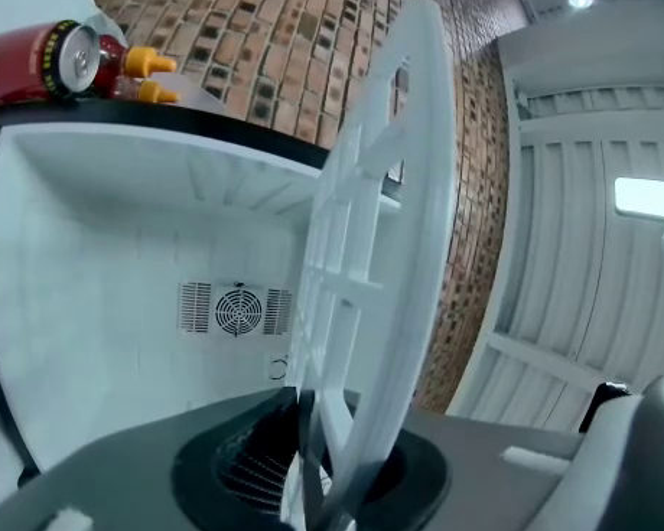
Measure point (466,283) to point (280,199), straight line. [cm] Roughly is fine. 106 cm
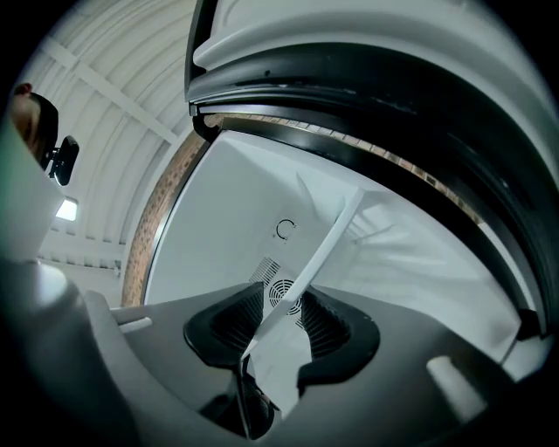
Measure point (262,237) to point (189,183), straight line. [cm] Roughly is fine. 20 cm
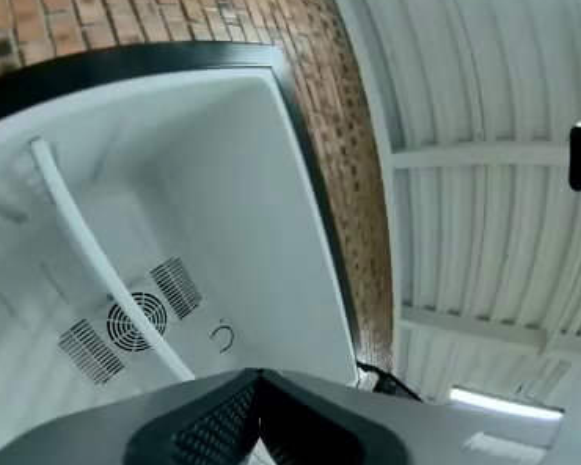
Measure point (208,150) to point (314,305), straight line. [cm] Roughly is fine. 19 cm
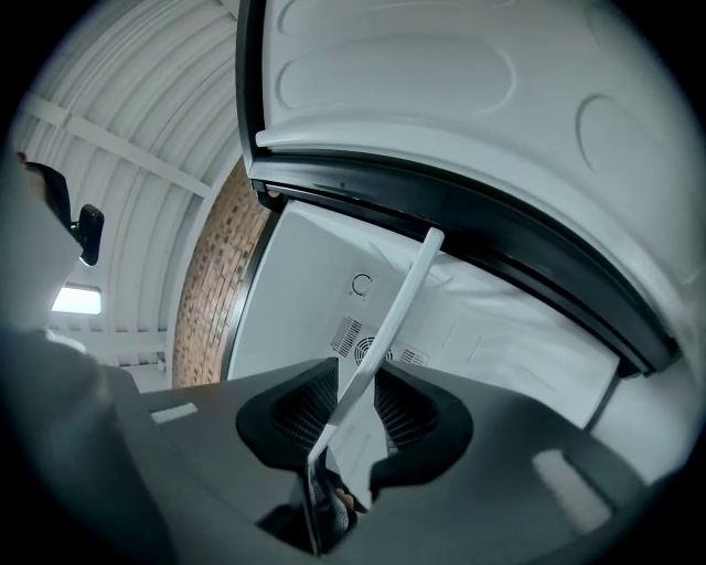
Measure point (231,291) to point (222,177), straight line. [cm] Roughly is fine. 100 cm
